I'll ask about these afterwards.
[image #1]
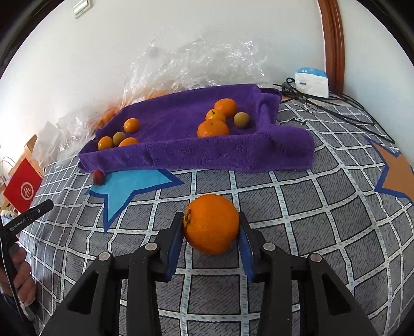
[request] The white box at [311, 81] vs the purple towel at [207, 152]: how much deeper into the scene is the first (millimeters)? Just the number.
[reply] 104
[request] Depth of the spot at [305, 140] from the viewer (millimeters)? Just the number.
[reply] 141
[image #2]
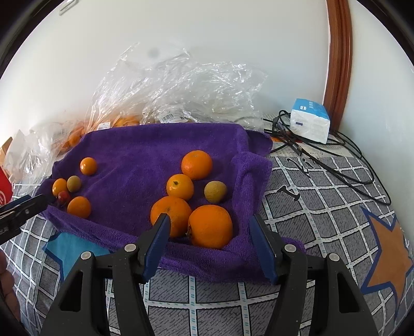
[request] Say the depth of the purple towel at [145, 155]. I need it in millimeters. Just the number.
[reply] 250
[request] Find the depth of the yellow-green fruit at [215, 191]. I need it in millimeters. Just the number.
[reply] 167
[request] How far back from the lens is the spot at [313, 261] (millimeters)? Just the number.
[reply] 64
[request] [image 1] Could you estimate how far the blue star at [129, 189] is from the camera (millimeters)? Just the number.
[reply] 189
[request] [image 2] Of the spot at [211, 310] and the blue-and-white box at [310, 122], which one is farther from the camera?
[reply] blue-and-white box at [310, 122]
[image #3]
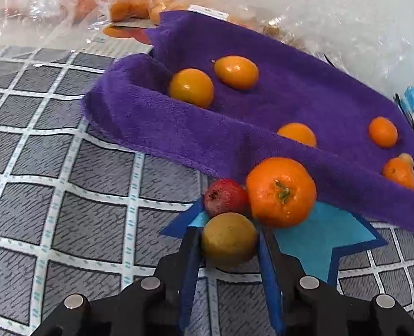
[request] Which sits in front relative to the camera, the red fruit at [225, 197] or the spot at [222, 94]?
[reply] red fruit at [225, 197]
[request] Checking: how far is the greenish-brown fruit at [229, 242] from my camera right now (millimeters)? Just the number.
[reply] 107
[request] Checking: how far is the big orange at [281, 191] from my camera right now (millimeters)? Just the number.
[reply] 129
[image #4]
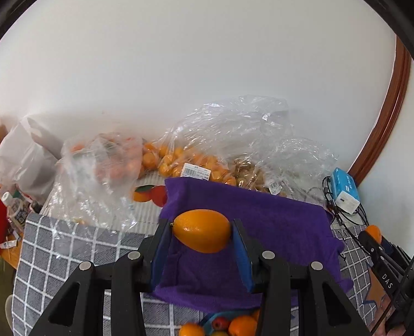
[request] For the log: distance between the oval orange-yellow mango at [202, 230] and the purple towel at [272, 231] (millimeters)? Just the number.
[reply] 240
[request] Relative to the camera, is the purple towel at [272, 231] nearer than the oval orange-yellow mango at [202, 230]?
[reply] Nope.
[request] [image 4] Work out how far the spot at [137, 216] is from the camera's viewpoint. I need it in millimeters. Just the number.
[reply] 268
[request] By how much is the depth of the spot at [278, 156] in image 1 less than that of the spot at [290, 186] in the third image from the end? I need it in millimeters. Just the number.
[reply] 31
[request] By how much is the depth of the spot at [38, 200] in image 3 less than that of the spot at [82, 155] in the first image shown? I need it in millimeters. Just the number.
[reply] 106
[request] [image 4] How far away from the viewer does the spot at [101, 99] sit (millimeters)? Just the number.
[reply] 320
